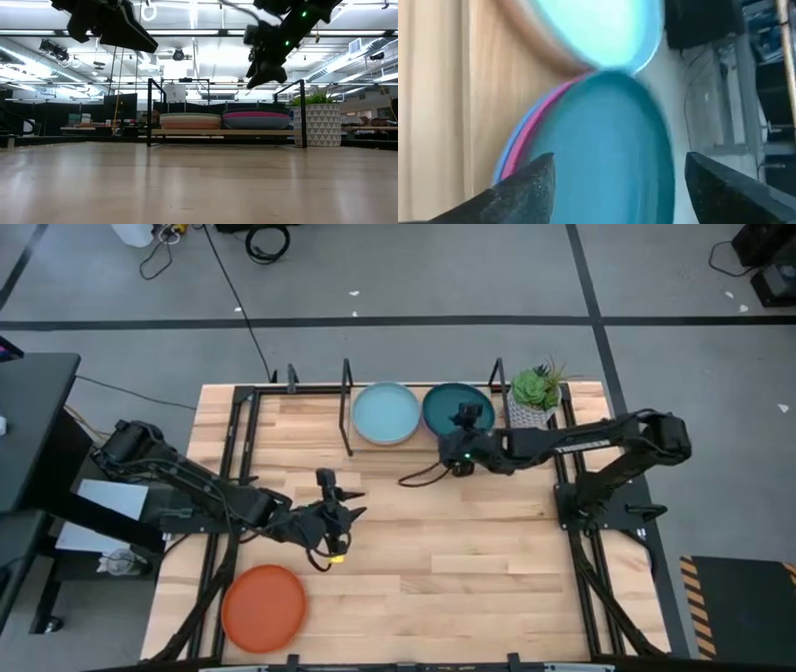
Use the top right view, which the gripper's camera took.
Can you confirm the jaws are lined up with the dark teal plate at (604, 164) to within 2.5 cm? No.
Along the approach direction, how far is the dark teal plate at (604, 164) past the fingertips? 101 mm.
